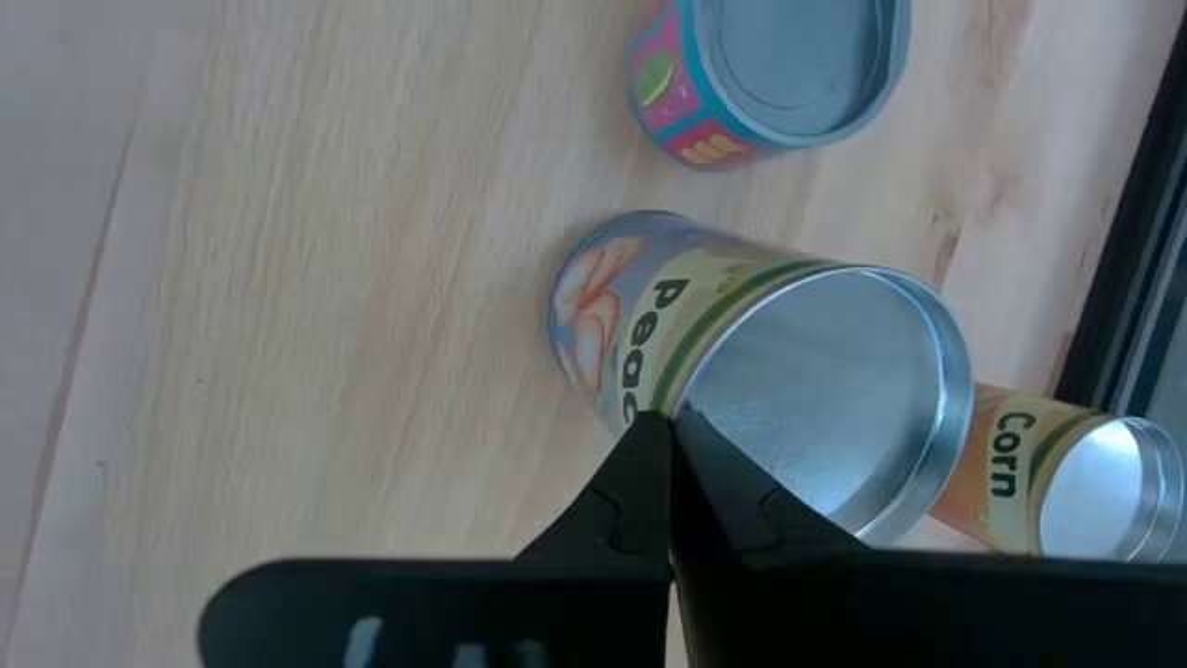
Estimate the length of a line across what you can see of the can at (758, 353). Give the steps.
Actual size ≈ 12.5 cm
Edges: (562, 271), (963, 440)
Size in pixels = √((963 − 562)² + (440 − 271)²) = 435 px
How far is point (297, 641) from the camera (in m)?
0.036
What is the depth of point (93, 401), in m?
0.211
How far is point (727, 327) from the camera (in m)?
0.111
